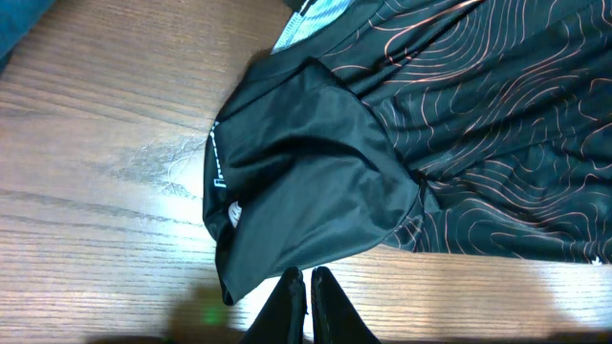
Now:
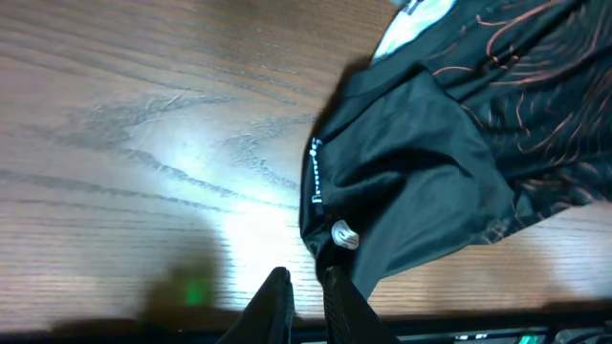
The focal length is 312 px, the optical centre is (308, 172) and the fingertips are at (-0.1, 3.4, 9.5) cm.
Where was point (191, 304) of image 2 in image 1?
[210, 323]
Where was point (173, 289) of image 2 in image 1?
[194, 308]
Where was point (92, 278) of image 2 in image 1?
[125, 296]
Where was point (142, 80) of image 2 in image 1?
[180, 126]
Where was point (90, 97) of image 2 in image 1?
[139, 140]
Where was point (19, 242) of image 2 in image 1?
[69, 261]
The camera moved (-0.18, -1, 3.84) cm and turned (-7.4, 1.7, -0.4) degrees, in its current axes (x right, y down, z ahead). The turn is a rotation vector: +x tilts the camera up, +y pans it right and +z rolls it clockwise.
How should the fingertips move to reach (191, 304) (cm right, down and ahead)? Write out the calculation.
Match in image 1: (210, 323)
Lens distortion: small
Without the rotation = (210, 323) rotated by (7.4, -1.7, 0.4) degrees = (204, 276)
Parallax in y = 276 - 304 = -28 px
Pixels from centre = 276 - 172 = 104 px
Depth = (focal length * move down - pixels from centre * move ahead) / parallax = (312 * (-1) - 104 * 3.84) / (-28) = (-312 - 399.36) / (-28) = -711.36 / (-28) = 25.4 cm
Right of the camera = (x - centre x) * depth / focal length = (191 - 308) * 25.4 / 312 = -9.5 cm
Down from the camera = (y - centre y) * depth / focal length = (304 - 172) * 25.4 / 312 = 10.7 cm
Offset = (right, down, depth) - fingertips = (-9.5, 10.7, 25.4) - (-0.1, 3.4, 9.5) = (-9.4, 7.3, 15.9) cm
Is that point where the fingertips would close? no
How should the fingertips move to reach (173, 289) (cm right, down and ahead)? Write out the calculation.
Match in image 1: (194, 308)
Lens distortion: small
Without the rotation = (194, 308) rotated by (7.4, -1.7, 0.4) degrees = (188, 263)
Parallax in y = 263 - 289 = -26 px
Pixels from centre = 263 - 172 = 91 px
Depth = (focal length * move down - pixels from centre * move ahead) / parallax = (312 * (-1) - 91 * 3.84) / (-26) = (-312 - 349.44) / (-26) = -661.44 / (-26) = 25.4 cm
Right of the camera = (x - centre x) * depth / focal length = (173 - 308) * 25.4 / 312 = -11.0 cm
Down from the camera = (y - centre y) * depth / focal length = (289 - 172) * 25.4 / 312 = 9.5 cm
Offset = (right, down, depth) - fingertips = (-11.0, 9.5, 25.4) - (-0.1, 3.4, 9.5) = (-10.9, 6.1, 15.9) cm
Is that point where the fingertips would close? no
